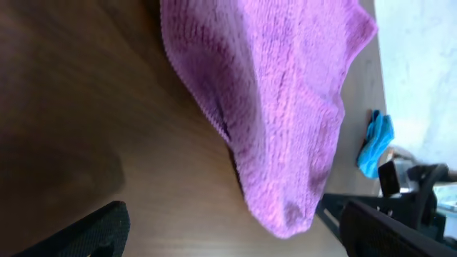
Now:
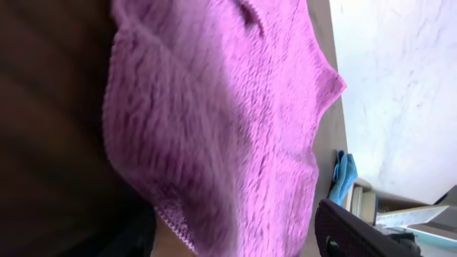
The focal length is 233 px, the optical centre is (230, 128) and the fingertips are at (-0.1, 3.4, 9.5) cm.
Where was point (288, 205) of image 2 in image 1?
[312, 139]
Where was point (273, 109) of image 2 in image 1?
[294, 31]
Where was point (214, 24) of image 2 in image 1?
out of view
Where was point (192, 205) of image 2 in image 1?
[221, 91]
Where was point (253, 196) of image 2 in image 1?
[274, 103]
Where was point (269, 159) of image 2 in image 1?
[289, 74]
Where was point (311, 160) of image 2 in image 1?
[338, 102]
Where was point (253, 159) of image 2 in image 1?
[275, 72]
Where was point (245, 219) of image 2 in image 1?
[267, 118]
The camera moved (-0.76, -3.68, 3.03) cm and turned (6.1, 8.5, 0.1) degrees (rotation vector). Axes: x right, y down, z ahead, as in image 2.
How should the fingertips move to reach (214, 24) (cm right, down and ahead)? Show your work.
Match in image 1: out of view, so can't triangulate
Depth by eye ≈ 11.2 cm
Right of the camera = (x - centre x) * depth / focal length = (214 - 230) * 11.2 / 233 = -0.8 cm
Down from the camera = (y - centre y) * depth / focal length = (24 - 128) * 11.2 / 233 = -5.0 cm
Offset = (right, down, depth) - fingertips = (-0.8, -5.0, 11.2) - (-0.1, 3.4, 9.5) = (-0.7, -8.4, 1.7) cm
If I closed now, would that point be between the fingertips? no
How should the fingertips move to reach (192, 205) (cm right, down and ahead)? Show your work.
Match in image 1: (221, 91)
Lens distortion: small
Corrected for the turn = (221, 91) rotated by (-6.1, -8.5, -0.1) degrees = (186, 116)
Disparity in y = 116 - 205 = -89 px
Pixels from centre = 116 - 128 = -12 px
Depth = (focal length * move down - pixels from centre * move ahead) / disparity = (233 * (-3.68) - (-12) * 3.03) / (-89) = (-857.44 - (-36.36)) / (-89) = -821.08 / (-89) = 9.2 cm
Right of the camera = (x - centre x) * depth / focal length = (192 - 230) * 9.2 / 233 = -1.5 cm
Down from the camera = (y - centre y) * depth / focal length = (205 - 128) * 9.2 / 233 = 3.0 cm
Offset = (right, down, depth) - fingertips = (-1.5, 3.0, 9.2) - (-0.1, 3.4, 9.5) = (-1.4, -0.4, -0.3) cm
If I closed now, would that point be between the fingertips? yes
